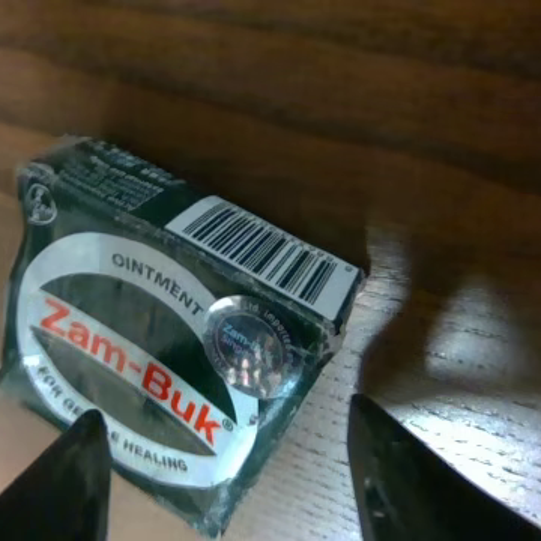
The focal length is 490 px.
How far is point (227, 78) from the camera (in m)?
0.090
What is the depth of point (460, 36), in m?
0.071
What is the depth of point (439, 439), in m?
0.097
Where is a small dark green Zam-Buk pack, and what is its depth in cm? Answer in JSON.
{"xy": [181, 307], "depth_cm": 8.3}
